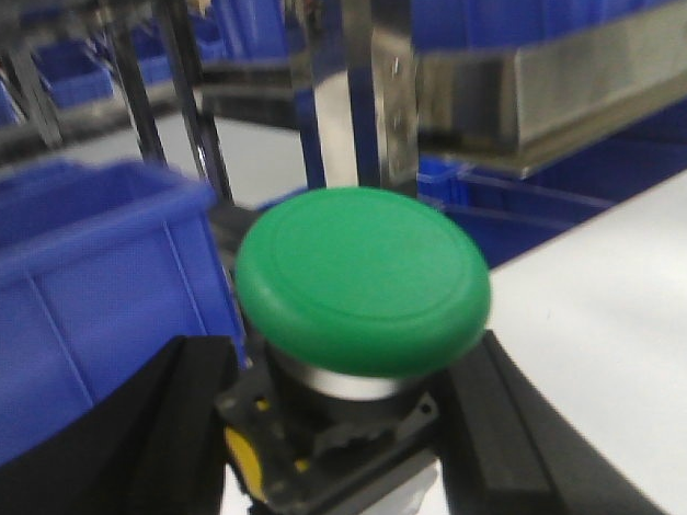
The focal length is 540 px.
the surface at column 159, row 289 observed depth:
440 mm
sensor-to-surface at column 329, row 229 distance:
83 mm
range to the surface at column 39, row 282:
390 mm
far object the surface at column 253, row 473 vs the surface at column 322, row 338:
the surface at column 253, row 473
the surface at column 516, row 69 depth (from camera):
439 mm
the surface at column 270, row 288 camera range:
74 mm
